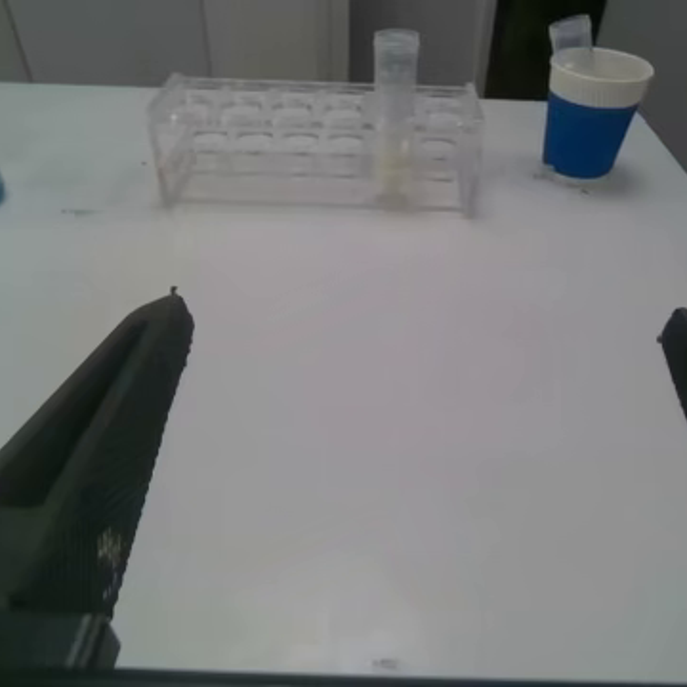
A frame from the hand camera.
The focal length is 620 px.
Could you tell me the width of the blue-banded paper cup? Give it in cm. Probably around 6 cm.
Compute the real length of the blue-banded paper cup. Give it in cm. 11 cm or so.
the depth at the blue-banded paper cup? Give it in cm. Close to 45 cm.
